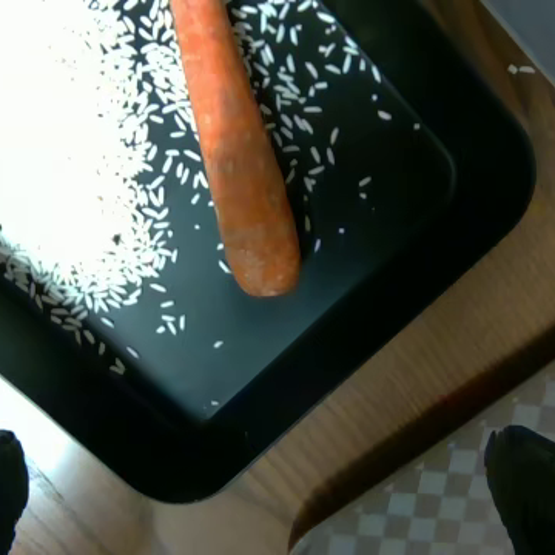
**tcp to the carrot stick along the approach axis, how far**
10.6 cm.

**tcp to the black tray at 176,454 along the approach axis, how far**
8.8 cm.

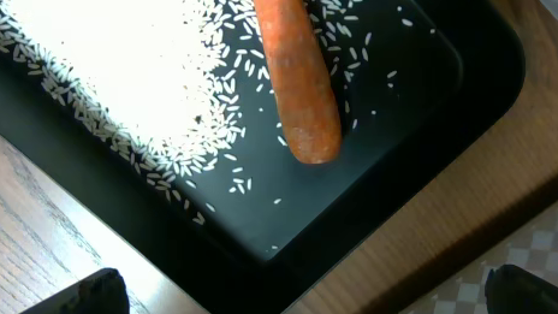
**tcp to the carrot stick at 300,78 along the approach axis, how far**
10.5 cm.

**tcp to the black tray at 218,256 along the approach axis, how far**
9.7 cm.

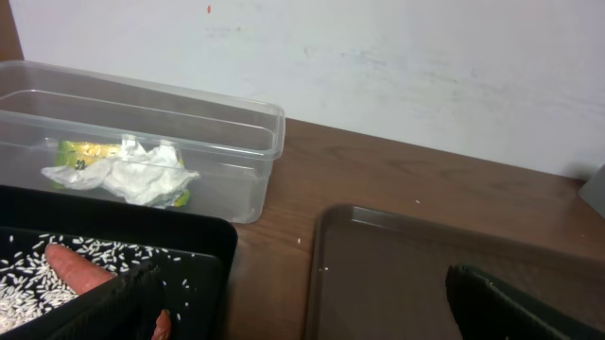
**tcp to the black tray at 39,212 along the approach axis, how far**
15.7 cm.

